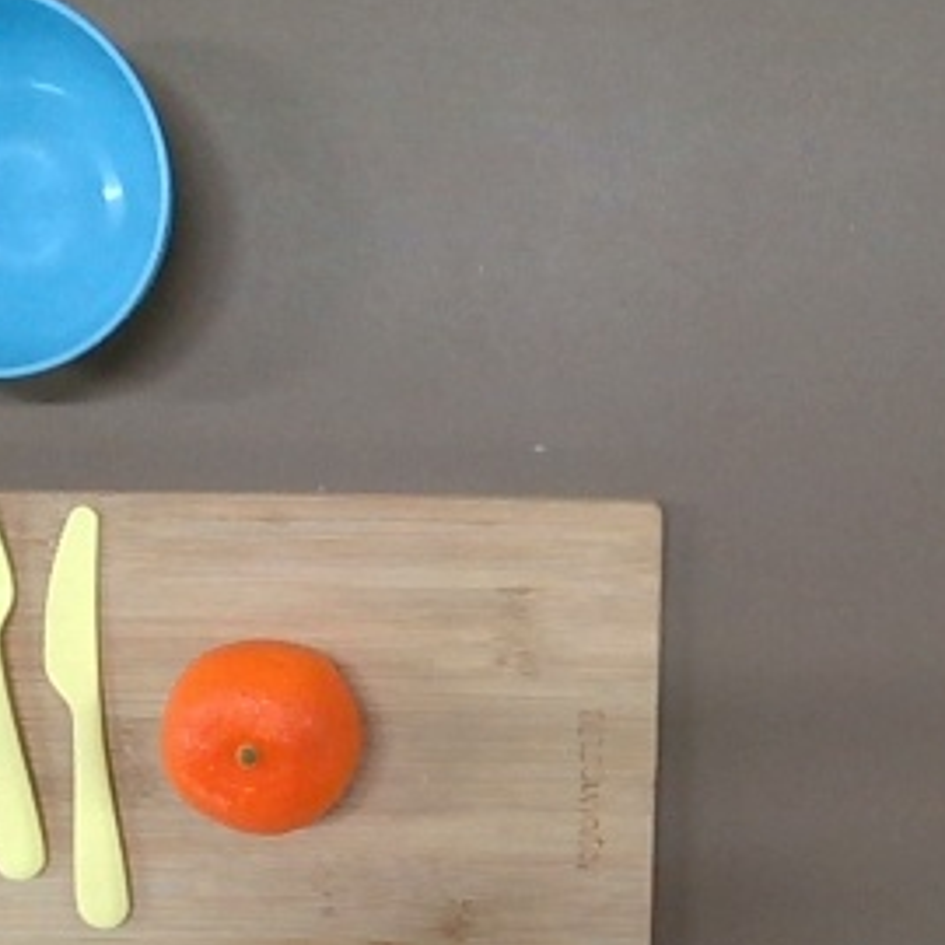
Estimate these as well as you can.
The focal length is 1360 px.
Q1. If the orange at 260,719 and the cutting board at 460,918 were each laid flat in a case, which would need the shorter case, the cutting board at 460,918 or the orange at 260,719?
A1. the orange

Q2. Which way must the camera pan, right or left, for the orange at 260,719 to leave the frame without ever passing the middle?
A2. right

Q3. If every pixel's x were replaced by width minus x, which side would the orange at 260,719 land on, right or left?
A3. right

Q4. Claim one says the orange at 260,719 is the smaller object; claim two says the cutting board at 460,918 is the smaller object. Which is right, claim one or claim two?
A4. claim one

